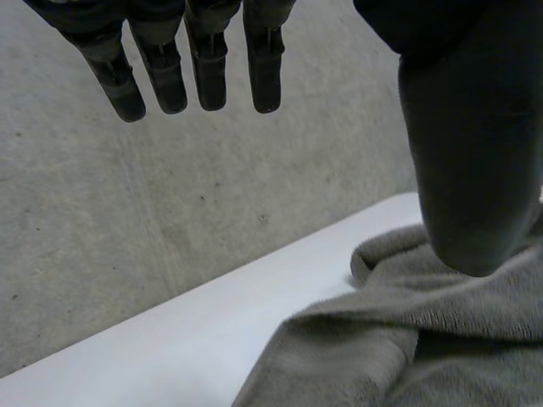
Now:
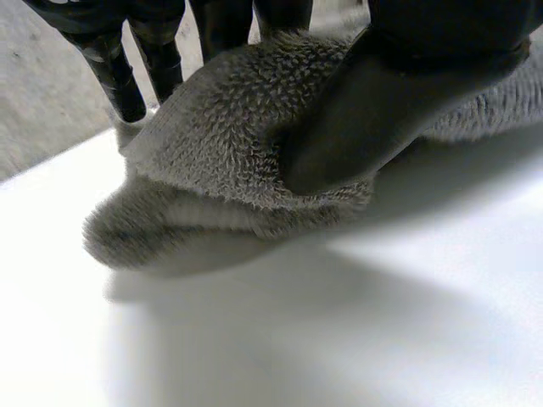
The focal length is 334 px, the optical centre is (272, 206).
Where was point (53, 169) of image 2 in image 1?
[208, 298]
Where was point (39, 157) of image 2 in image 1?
[195, 281]
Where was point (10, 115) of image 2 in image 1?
[185, 245]
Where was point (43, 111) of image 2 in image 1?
[208, 242]
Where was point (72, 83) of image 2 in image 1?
[234, 220]
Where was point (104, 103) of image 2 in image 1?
[255, 237]
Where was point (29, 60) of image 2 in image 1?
[209, 202]
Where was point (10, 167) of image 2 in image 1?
[173, 289]
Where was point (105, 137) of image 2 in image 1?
[252, 270]
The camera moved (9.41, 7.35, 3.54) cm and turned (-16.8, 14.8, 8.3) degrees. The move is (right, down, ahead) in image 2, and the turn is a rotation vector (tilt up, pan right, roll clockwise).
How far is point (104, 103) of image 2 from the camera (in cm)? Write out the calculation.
Same point in image 1: (255, 237)
Lens distortion: small
Corrected for the turn = (255, 237) rotated by (16.8, -14.8, -8.3) degrees = (162, 146)
Disparity in x = 162 − 104 = 58 px
Pixels from centre = 162 − 272 = -110 px
Depth = (focal length × move right − pixels from centre × move ahead) / disparity = (334 × 9.41 − (-110) × 3.54) / 58 = (3142.94 − (-389.4)) / 58 = 3532.34 / 58 = 60.9 cm
